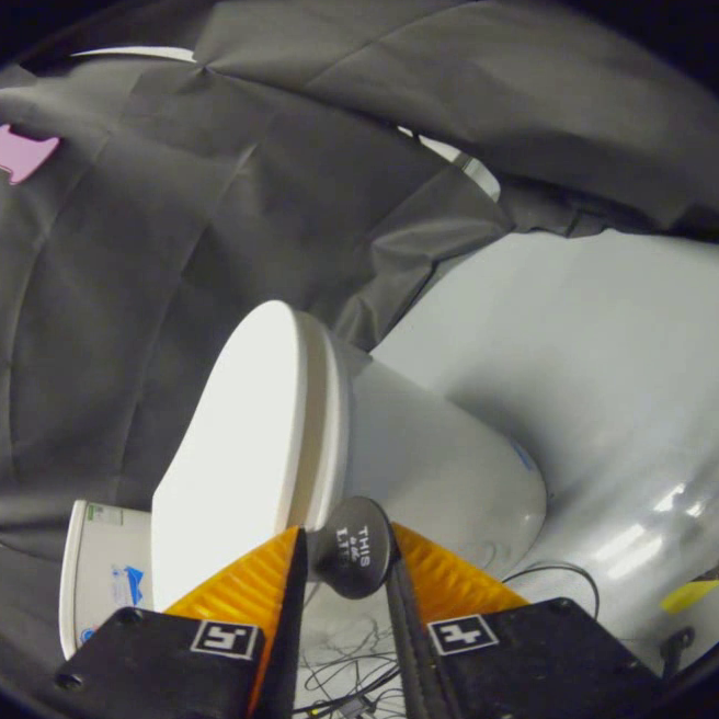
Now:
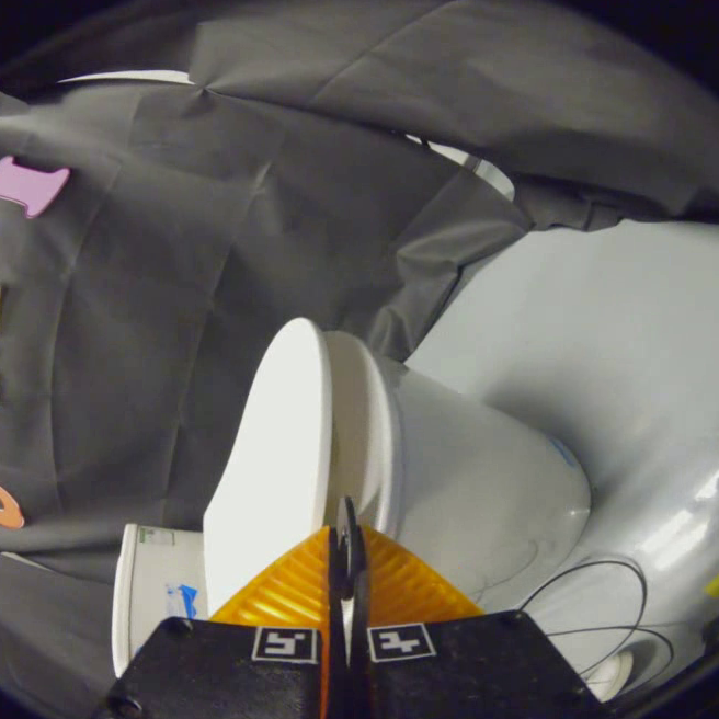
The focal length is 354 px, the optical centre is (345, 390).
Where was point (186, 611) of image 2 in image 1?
[131, 594]
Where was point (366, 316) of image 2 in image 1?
[335, 303]
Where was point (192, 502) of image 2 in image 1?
[142, 481]
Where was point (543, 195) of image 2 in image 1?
[528, 198]
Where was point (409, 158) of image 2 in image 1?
[397, 150]
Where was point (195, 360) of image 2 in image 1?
[158, 337]
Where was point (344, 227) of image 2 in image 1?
[322, 213]
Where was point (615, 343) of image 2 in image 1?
[584, 349]
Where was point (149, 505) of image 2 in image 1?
[100, 482]
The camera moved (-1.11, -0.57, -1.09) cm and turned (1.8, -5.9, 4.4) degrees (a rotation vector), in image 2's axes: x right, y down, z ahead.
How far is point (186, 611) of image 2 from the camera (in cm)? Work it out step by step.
Same point in image 1: (131, 594)
Lens distortion: too large to triangulate
Depth ≈ 37.0 cm
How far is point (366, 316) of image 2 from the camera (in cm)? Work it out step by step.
Same point in image 1: (335, 303)
Lens distortion: too large to triangulate
Depth ≈ 103.0 cm
